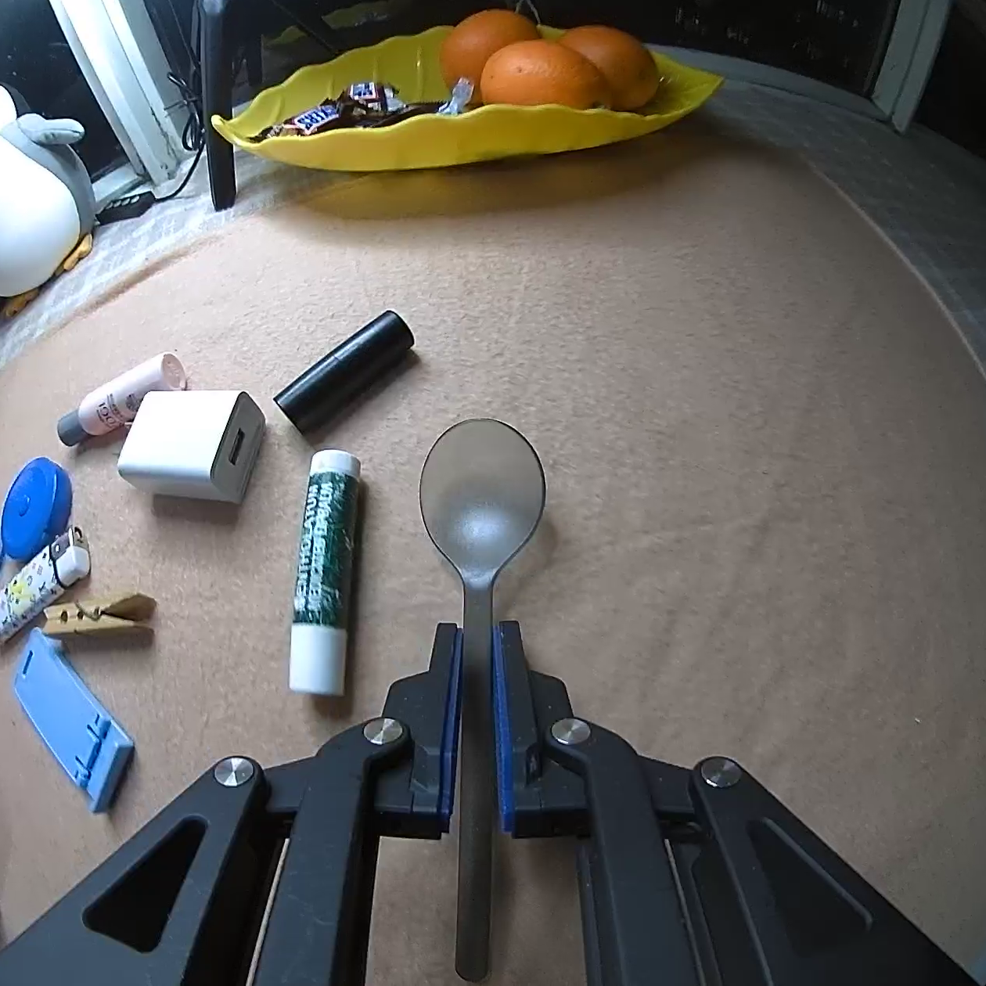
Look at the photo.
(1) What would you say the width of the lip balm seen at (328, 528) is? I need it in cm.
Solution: 1.6 cm, roughly.
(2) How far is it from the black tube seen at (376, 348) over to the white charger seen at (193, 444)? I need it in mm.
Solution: Just about 69 mm.
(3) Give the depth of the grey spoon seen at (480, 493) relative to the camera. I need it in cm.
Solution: The grey spoon seen at (480, 493) sits about 13.7 cm away.
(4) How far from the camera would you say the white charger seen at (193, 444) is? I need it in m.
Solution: Roughly 0.135 m.
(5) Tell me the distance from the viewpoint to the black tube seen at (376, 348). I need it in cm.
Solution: 15.4 cm, roughly.
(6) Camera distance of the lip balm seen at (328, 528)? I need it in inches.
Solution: The lip balm seen at (328, 528) sits about 5.1 in away.
